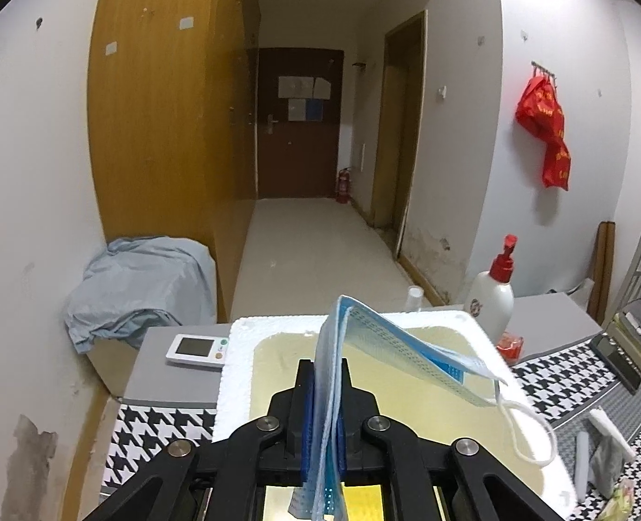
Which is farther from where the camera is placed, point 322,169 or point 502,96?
point 322,169

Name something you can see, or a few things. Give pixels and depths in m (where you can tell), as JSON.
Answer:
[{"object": "open white foam box", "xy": [473, 323], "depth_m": 0.192}, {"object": "blue face mask", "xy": [394, 347], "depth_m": 0.109}, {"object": "small green packet", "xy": [615, 510]}, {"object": "white remote", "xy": [196, 349], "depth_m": 0.346}, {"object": "yellow foam net", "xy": [364, 519]}]

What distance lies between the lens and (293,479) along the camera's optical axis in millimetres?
58

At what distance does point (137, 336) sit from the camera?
808mm

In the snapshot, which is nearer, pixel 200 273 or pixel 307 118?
pixel 200 273

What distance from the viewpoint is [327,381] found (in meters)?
0.088

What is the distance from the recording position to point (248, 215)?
2751 mm

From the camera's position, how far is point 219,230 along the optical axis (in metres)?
1.415

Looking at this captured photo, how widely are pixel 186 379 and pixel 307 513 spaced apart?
0.309 meters

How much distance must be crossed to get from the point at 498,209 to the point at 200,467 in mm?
1547

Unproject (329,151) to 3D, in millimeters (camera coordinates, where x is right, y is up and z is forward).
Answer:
(113, 1435, 3562)

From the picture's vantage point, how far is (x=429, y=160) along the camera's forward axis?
171.5 cm

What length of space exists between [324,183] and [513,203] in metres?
2.784

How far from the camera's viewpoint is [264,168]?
11.643 ft

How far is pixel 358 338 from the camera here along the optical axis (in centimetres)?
11.1

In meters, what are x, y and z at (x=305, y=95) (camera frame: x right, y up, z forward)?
(-0.185, 2.086, 3.184)

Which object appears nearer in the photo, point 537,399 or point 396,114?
point 537,399

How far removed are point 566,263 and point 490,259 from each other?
2.714ft
